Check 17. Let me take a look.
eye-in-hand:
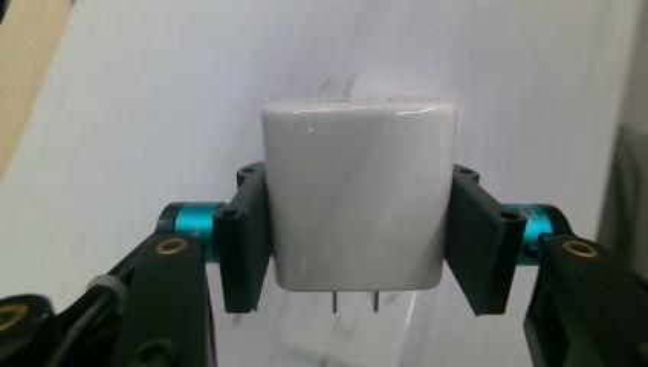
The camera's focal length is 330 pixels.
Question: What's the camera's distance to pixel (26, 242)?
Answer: Close to 11.5 inches.

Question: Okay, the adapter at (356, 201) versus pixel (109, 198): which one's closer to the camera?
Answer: Closer: the adapter at (356, 201)

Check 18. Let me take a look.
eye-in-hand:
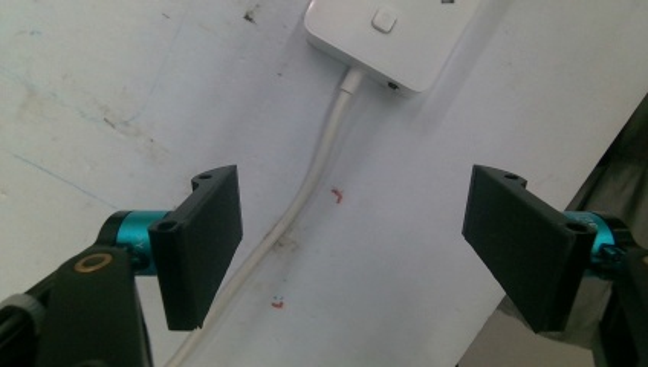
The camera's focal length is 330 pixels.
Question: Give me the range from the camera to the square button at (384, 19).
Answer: Around 7.5 inches.

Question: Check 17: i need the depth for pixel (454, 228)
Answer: It's about 3.6 inches away.

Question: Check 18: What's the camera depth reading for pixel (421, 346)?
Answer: 9.9 inches or so.

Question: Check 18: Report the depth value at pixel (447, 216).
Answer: Approximately 9.3 inches.

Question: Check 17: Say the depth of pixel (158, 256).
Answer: Estimated at 2.7 inches.

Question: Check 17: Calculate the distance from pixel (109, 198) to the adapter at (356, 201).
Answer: Looks like 11.2 inches.

